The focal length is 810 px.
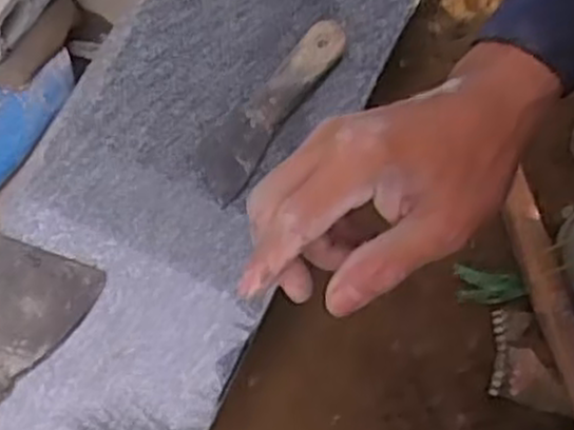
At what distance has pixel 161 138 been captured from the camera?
0.626m

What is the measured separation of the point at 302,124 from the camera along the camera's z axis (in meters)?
0.636

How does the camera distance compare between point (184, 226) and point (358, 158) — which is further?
point (184, 226)

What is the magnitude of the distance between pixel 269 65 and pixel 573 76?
0.314m

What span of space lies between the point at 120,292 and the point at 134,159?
108 mm

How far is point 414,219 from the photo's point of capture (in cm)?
36.2

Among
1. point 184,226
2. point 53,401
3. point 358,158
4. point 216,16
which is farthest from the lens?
point 216,16

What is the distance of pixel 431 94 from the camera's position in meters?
0.382

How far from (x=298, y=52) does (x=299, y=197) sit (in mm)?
320

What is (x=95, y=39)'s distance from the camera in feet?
6.524

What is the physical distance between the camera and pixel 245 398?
652mm

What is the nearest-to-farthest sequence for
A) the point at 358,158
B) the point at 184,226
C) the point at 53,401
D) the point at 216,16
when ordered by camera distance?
the point at 358,158 → the point at 53,401 → the point at 184,226 → the point at 216,16

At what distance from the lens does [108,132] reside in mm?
625

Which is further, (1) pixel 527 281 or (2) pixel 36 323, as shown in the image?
(1) pixel 527 281

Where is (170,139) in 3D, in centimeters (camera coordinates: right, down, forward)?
(-9.1, -5.9, 62.7)

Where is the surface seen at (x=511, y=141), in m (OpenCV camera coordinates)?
(0.097, -0.032, 0.369)

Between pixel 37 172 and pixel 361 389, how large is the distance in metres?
0.311

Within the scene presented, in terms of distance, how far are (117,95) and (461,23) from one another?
1.212 ft

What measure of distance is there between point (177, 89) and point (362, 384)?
28.0 cm

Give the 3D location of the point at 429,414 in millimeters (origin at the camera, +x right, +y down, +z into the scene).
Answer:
(114, 162, 681)

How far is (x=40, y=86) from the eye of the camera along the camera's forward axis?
1.737 meters

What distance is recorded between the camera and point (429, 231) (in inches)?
14.15

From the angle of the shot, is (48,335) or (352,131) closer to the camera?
(352,131)
